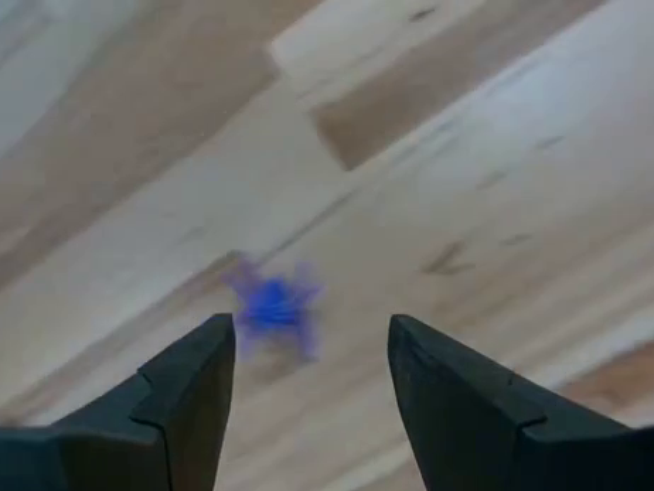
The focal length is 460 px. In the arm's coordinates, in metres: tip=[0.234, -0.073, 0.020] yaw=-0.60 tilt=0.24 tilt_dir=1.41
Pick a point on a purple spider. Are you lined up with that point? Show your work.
Purple spider: pixel (275, 306)
Going straight down, the gripper lands at: (319, 305)
Offset right in the image ≈ -0.014 m
Offset up in the image ≈ -0.001 m
Image right, in the arm's axes = (cos(yaw), sin(yaw)) = (cos(-0.60), sin(-0.60)) = (0.825, -0.565)
Image up, in the arm's axes = (-sin(yaw), cos(yaw)) = (0.565, 0.825)
Move = offset right × image right + offset up × image up = -0.014 × (0.825, -0.565) + (-0.001) × (0.565, 0.825) = (-0.012, 0.007) m
New position = tip + move = (0.234, -0.073) + (-0.012, 0.007) = (0.222, -0.066) m
Length of the move = √((-0.012)² + 0.007²) = 0.014 m
Lined up (within 0.02 m)? 0.014 < 0.02, so yes
